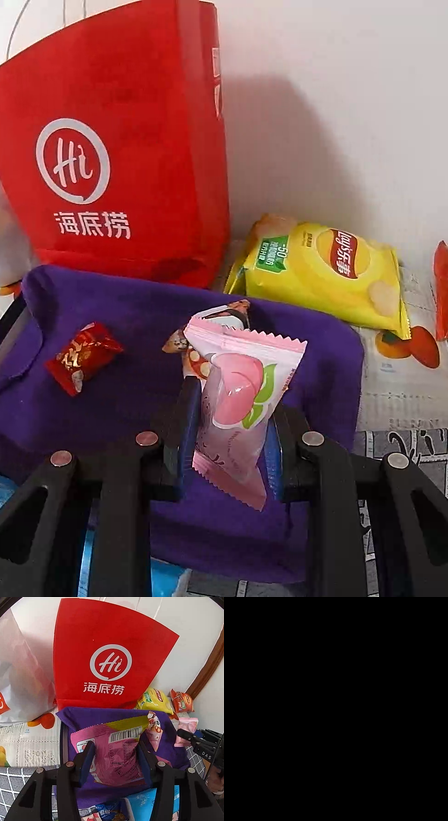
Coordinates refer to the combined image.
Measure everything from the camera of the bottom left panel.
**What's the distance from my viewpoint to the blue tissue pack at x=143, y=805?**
roughly 11.8 centimeters

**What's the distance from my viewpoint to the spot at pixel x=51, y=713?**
roughly 26.1 centimeters

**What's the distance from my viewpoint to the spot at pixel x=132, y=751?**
roughly 10.0 centimeters

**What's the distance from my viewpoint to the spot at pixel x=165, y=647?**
roughly 17.3 centimeters

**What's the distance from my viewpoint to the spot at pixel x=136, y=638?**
roughly 15.8 centimeters

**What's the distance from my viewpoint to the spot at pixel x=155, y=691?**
roughly 39.6 centimeters

